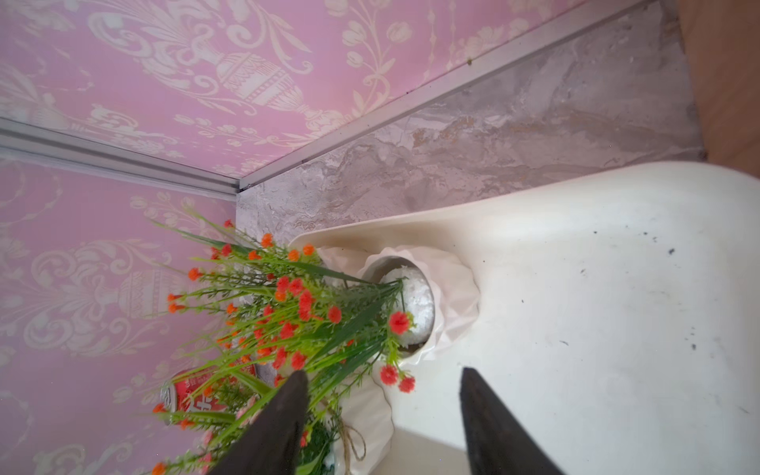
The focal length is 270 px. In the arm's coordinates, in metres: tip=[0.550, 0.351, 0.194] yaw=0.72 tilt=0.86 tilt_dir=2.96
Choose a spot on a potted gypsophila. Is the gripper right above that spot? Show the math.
Potted gypsophila: at (315, 327)
Where the gripper would land: (498, 325)
Gap right in the picture ~ -0.071 m
Gap up in the picture ~ 0.009 m
Picture right, in the arm's axes = (cos(yaw), sin(yaw)) = (cos(0.72), sin(0.72)) = (0.752, 0.659)
Picture up, in the arm's axes = (-sin(yaw), cos(yaw)) = (-0.659, 0.752)
Move = gap right * picture right + gap up * picture up = -0.071 * (0.752, 0.659) + 0.009 * (-0.659, 0.752) = (-0.059, -0.040) m
Goal = tip + move = (0.550, 0.351) + (-0.059, -0.040) = (0.491, 0.311) m
Distance to move = sqrt((-0.059)**2 + (-0.040)**2) = 0.071 m
Lined up (within 0.02 m)? 0.071 >= 0.02, so no
